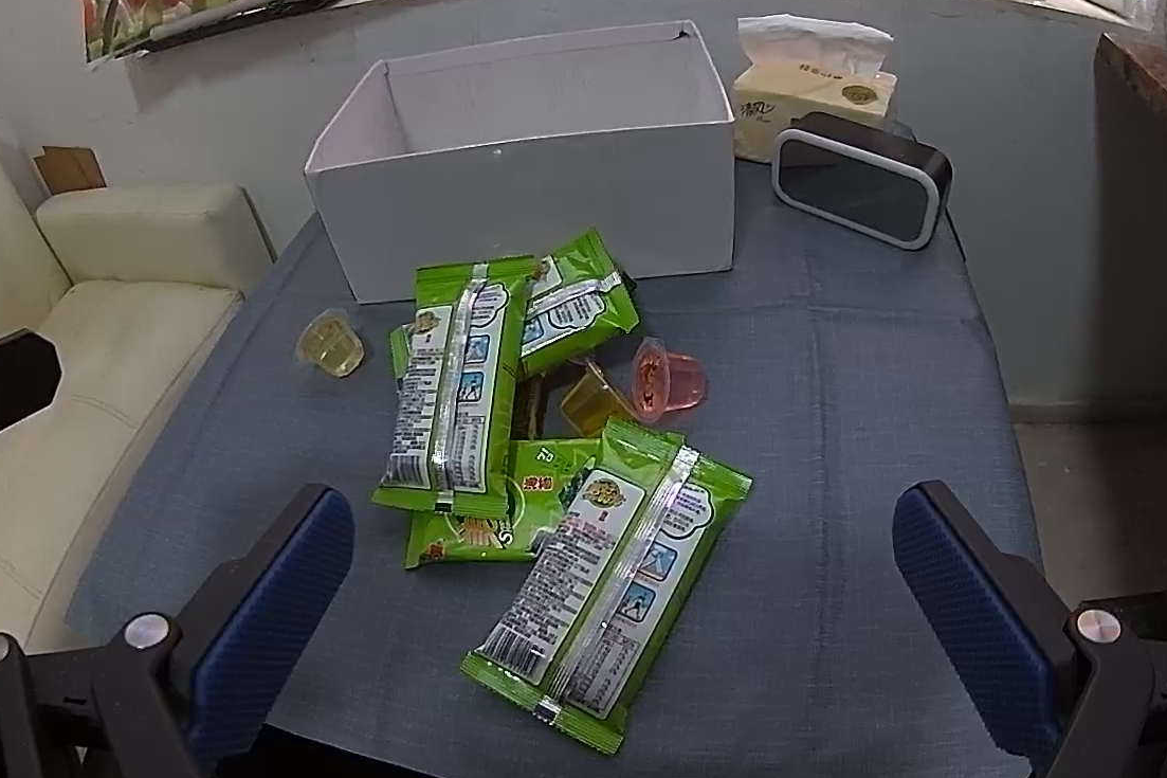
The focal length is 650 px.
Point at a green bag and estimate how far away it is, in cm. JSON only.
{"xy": [579, 299], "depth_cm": 37.0}
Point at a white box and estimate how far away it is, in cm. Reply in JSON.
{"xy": [491, 150], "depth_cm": 39.1}
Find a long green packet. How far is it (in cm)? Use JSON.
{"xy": [603, 595], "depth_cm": 27.1}
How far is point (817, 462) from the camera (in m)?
0.34
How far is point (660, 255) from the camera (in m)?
0.45
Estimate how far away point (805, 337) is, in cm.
40.9
